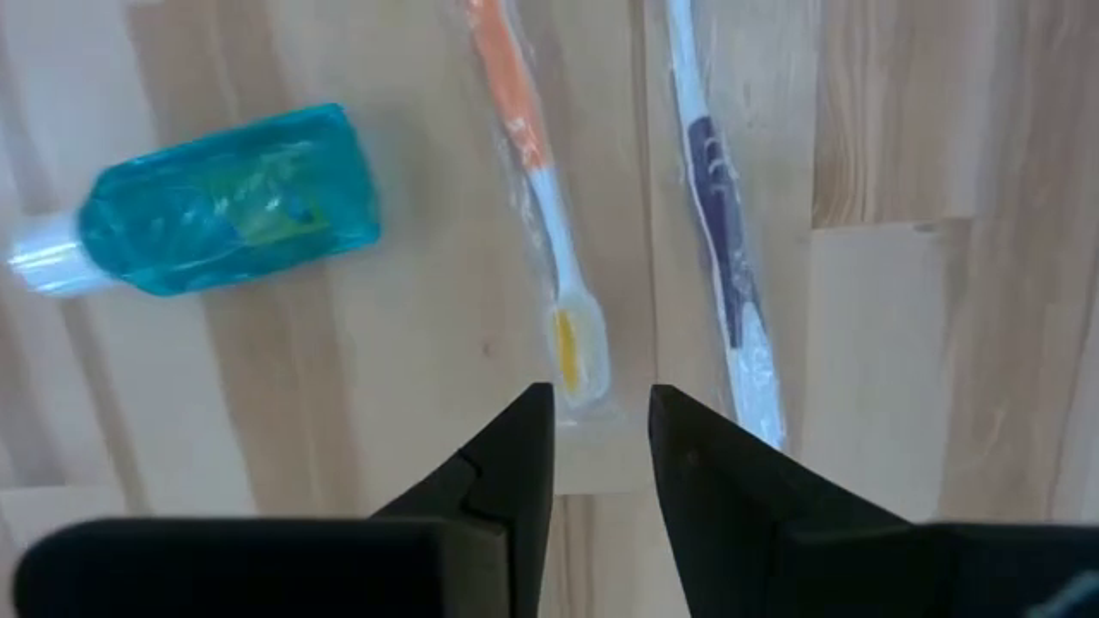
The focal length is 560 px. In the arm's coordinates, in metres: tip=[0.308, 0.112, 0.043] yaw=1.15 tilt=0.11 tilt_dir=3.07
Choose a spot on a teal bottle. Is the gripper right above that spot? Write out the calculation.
Teal bottle: at (225, 196)
Spot straight below the gripper: (593, 327)
Offset right in the picture ≈ -0.094 m
Offset up in the picture ≈ 0.038 m
Picture right, in the arm's axes = (cos(yaw), sin(yaw)) = (cos(1.15), sin(1.15)) = (0.408, 0.913)
Picture up, in the arm's axes = (-sin(yaw), cos(yaw)) = (-0.913, 0.408)
Move = offset right × picture right + offset up × picture up = -0.094 × (0.408, 0.913) + 0.038 × (-0.913, 0.408) = (-0.073, -0.070) m
Target = tip + move = (0.308, 0.112) + (-0.073, -0.070) = (0.235, 0.042) m
Distance to move = √((-0.073)² + (-0.070)²) = 0.101 m
Lined up (within 0.02 m)? 0.101 ≥ 0.02, so no
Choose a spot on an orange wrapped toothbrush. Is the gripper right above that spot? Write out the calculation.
Orange wrapped toothbrush: at (548, 205)
Spot straight below the gripper: (593, 327)
Offset right in the picture ≈ -0.013 m
Offset up in the picture ≈ 0.035 m
Picture right, in the arm's axes = (cos(yaw), sin(yaw)) = (cos(1.15), sin(1.15)) = (0.408, 0.913)
Picture up, in the arm's axes = (-sin(yaw), cos(yaw)) = (-0.913, 0.408)
Move = offset right × picture right + offset up × picture up = -0.013 × (0.408, 0.913) + 0.035 × (-0.913, 0.408) = (-0.037, 0.002) m
Target = tip + move = (0.308, 0.112) + (-0.037, 0.002) = (0.271, 0.114) m
Distance to move = √((-0.037)² + 0.002²) = 0.037 m
Lined up (within 0.02 m)? 0.037 ≥ 0.02, so no
